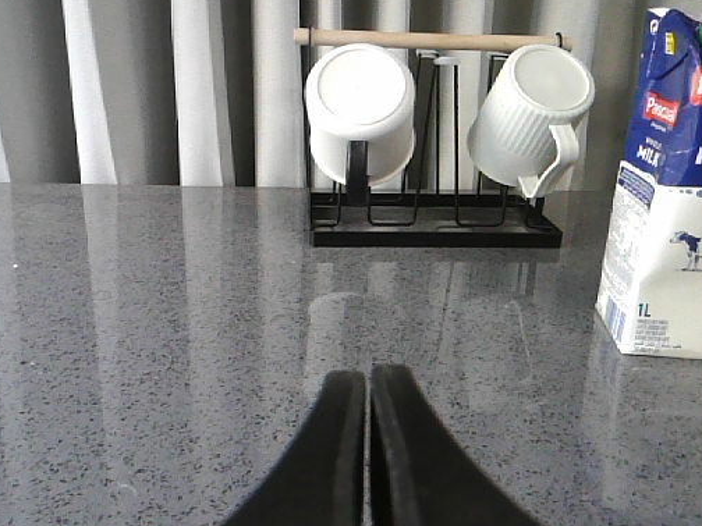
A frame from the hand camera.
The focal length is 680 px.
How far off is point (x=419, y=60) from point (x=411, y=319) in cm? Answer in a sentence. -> The vector from point (x=411, y=319) to point (x=419, y=60) has a length of 30.4 centimetres.
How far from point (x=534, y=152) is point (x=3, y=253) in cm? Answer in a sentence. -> The 3D distance between point (x=3, y=253) and point (x=534, y=152) comes to 43.2 centimetres.
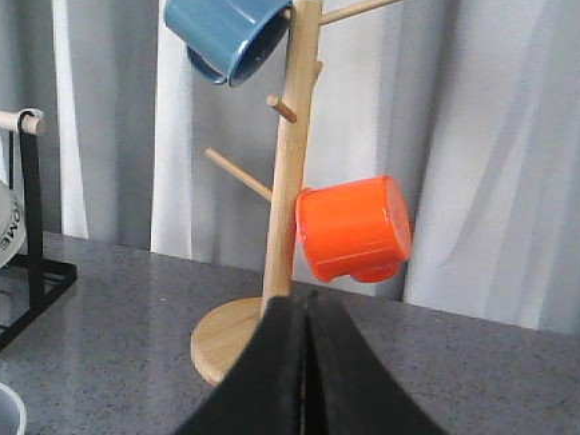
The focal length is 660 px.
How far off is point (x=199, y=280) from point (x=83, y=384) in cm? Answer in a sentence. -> The vector from point (x=83, y=384) to point (x=199, y=280) has a length of 17.4 centimetres.
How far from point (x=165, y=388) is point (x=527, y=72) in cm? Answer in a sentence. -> The 3D distance between point (x=527, y=72) and point (x=165, y=388) comes to 37.7 centimetres.
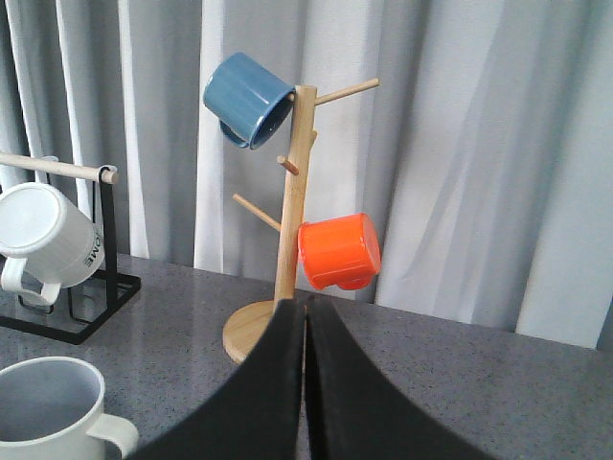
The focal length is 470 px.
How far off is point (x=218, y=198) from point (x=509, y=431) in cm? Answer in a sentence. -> The vector from point (x=509, y=431) to point (x=218, y=198) has a length of 43.3 centimetres.
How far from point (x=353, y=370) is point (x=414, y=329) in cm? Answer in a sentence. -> The 3D distance between point (x=414, y=329) and point (x=353, y=370) comes to 54.9 centimetres.
